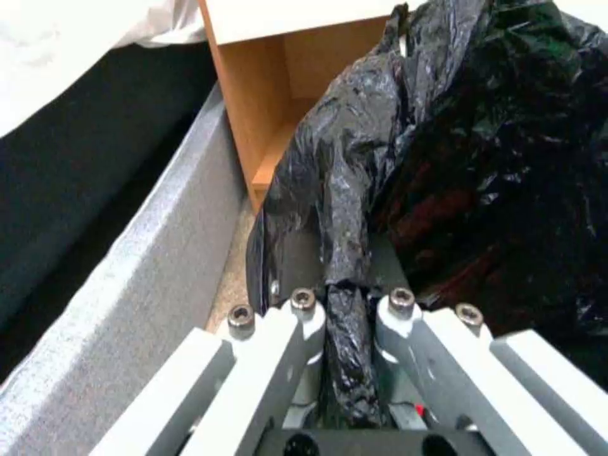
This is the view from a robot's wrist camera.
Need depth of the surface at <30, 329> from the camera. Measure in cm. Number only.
30.3
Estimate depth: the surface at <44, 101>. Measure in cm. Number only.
29.5
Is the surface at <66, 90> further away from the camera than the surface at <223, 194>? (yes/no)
no
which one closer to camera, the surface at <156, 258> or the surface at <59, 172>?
surface at <59, 172>
